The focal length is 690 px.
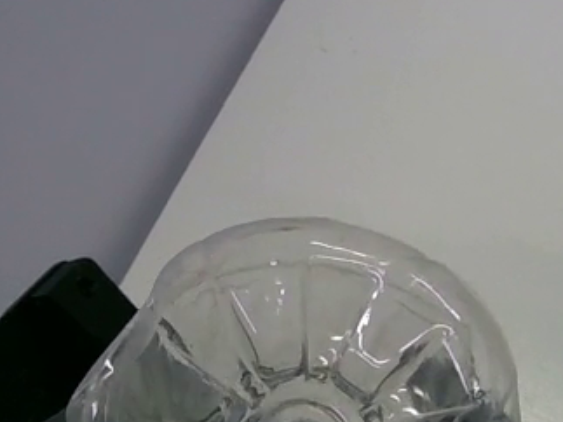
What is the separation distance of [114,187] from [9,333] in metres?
0.648

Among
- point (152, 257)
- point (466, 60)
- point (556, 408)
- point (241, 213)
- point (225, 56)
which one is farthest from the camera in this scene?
point (225, 56)

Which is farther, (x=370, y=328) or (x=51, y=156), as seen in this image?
(x=51, y=156)

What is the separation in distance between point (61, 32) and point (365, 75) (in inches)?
13.31

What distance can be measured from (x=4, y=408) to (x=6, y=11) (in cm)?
62.8

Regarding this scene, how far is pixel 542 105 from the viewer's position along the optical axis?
1.850ft

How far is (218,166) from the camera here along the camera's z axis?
2.706 feet

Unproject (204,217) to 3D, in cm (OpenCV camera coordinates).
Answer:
(-8.6, 0.8, 79.1)

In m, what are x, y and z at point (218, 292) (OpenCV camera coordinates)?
(-0.009, 0.012, 0.103)

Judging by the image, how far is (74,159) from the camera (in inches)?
32.42

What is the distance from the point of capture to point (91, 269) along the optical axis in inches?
9.49

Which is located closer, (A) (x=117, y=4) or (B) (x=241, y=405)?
(B) (x=241, y=405)

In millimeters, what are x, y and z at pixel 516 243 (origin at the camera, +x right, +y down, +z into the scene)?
(178, 25, 514)

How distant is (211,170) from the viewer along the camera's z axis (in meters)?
0.831

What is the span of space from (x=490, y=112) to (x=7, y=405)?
485 millimetres

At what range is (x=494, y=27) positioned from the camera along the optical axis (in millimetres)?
646

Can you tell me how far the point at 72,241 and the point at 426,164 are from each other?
448mm

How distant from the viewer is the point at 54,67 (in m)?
0.792

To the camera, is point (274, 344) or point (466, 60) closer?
point (274, 344)

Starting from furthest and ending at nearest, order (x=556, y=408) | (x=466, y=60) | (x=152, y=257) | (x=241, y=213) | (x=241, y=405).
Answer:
(x=152, y=257) → (x=241, y=213) → (x=466, y=60) → (x=556, y=408) → (x=241, y=405)

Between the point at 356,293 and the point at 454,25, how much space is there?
63.1 centimetres

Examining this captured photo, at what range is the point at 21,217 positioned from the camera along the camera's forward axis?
0.796 meters

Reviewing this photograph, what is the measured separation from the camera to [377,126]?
2.230ft
